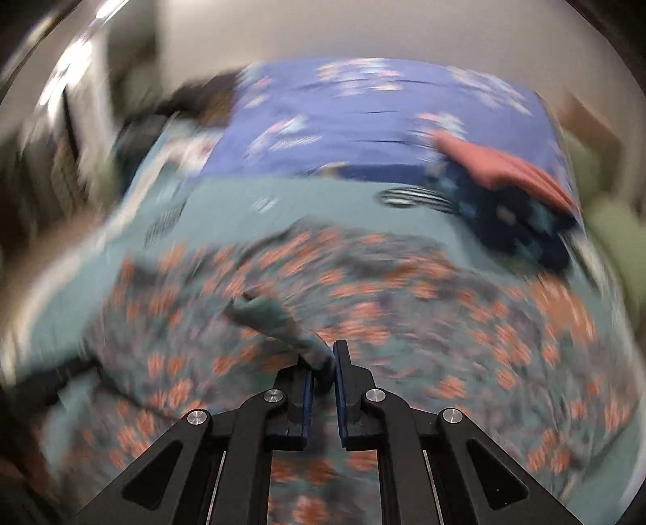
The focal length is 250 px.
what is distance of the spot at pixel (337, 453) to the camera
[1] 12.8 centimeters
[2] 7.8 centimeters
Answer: 1
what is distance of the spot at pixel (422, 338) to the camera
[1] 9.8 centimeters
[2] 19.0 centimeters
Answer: 2
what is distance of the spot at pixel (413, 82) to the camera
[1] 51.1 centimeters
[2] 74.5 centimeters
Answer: 2
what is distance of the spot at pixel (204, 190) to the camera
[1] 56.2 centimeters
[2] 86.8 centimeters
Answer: 1
